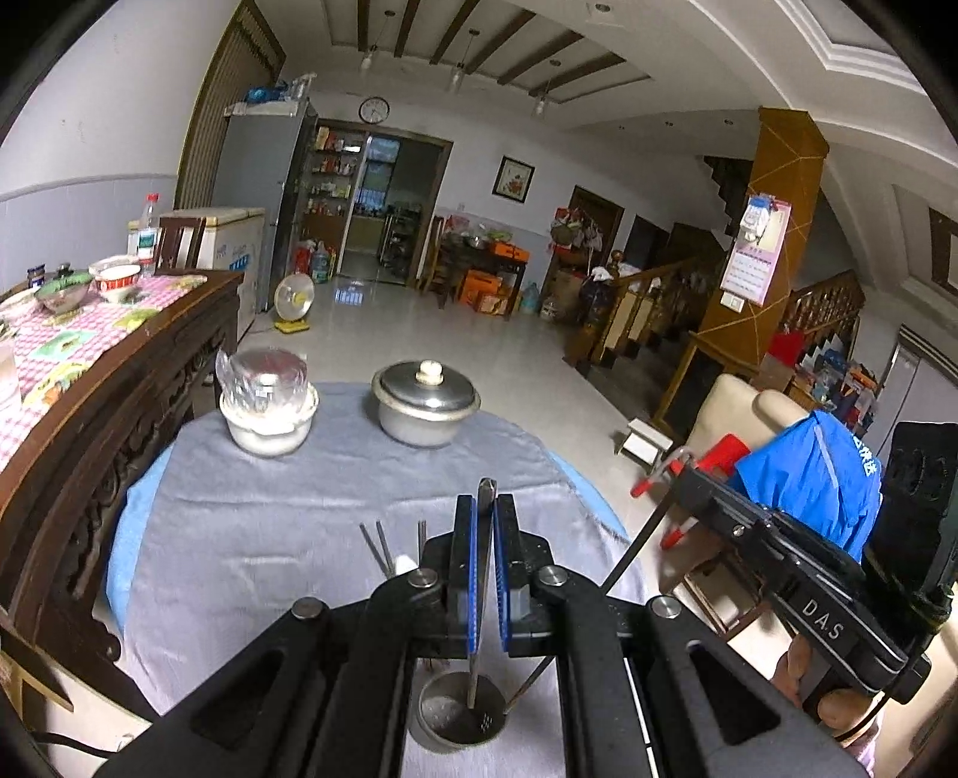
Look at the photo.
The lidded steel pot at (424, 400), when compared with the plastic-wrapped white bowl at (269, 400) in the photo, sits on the right.
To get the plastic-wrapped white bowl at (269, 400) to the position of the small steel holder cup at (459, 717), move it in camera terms 310mm to the right, 305mm down and 257mm back.
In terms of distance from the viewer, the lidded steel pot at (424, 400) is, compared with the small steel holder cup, farther.
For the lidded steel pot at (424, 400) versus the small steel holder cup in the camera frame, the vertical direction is up.
